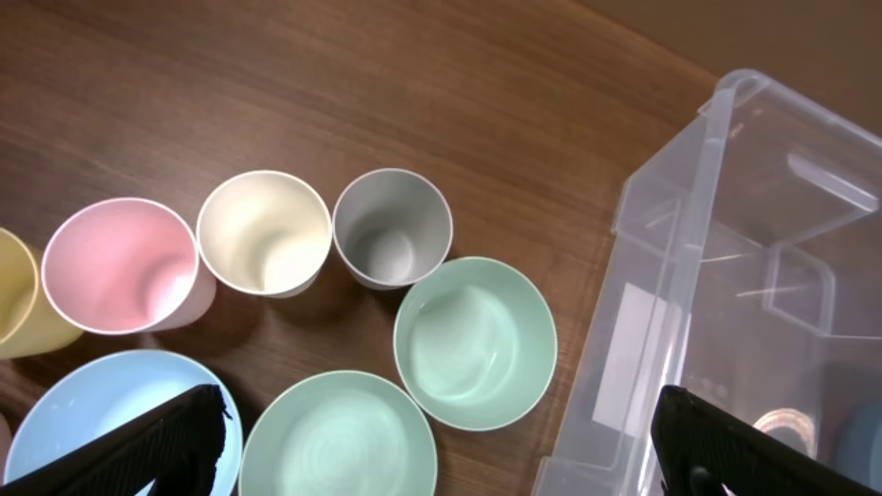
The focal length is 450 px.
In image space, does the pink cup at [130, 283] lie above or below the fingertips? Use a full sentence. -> The pink cup at [130, 283] appears above the fingertips in the photo.
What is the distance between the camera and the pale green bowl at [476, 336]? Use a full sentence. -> From the viewpoint of this photo, the pale green bowl at [476, 336] is 0.359 m away.
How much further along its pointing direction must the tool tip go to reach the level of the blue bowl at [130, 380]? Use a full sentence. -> Looking down the gripper's axis, the fingertips are behind the blue bowl at [130, 380] by 0.151 m.
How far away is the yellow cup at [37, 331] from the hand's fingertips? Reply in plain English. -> Distance from the fingertips to the yellow cup at [37, 331]: 0.261 m.
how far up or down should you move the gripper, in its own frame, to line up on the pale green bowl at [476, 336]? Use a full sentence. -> In the end effector's frame, the vertical correction needed to align with the pale green bowl at [476, 336] is 0.149 m down.
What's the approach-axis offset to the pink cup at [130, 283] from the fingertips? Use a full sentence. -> The approach-axis offset between the TCP and the pink cup at [130, 283] is 0.191 m.
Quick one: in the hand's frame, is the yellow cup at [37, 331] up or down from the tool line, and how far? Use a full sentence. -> For the arm to point straight at the yellow cup at [37, 331], its up/down shift in the gripper frame is 0.073 m down.
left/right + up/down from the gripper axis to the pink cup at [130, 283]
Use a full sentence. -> The in-plane displacement from the gripper axis to the pink cup at [130, 283] amounts to 0.212 m left and 0.082 m down.
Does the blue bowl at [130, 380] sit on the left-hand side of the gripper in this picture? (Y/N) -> Y
